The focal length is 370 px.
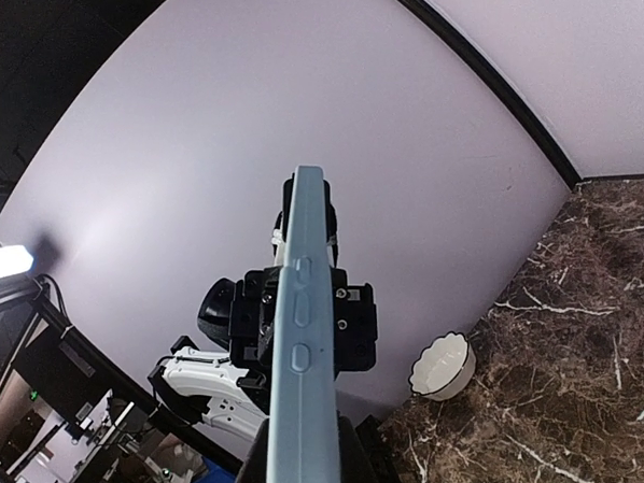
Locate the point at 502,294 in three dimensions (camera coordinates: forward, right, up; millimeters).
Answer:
(686, 368, -106)

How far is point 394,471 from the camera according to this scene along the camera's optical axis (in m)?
0.55

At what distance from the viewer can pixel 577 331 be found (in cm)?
45.6

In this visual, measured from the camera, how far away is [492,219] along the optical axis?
2.405ft

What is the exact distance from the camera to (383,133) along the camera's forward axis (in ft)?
2.28

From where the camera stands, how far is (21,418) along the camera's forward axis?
323.0cm

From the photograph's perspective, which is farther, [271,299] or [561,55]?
[561,55]

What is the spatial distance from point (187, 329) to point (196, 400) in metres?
0.20

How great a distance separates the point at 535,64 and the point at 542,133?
18.1 centimetres

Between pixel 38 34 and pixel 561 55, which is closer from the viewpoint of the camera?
pixel 561 55

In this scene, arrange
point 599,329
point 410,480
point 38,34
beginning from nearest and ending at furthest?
point 599,329 < point 410,480 < point 38,34

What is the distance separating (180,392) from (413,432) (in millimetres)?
410

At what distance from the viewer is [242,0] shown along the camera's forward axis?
0.63 meters

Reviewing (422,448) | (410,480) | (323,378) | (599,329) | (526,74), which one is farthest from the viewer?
(526,74)

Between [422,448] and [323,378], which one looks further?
[422,448]

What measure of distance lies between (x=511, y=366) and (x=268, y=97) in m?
0.64

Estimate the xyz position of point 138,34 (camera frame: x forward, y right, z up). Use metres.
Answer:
(0.612, -0.372, 0.429)

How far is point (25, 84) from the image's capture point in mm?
2001

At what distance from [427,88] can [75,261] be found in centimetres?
80.5

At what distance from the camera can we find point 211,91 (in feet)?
2.12

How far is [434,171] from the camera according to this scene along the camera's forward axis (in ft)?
2.34

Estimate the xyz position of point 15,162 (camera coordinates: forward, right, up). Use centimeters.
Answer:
(227.4, -253.0, 66.8)

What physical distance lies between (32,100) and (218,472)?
293.2cm
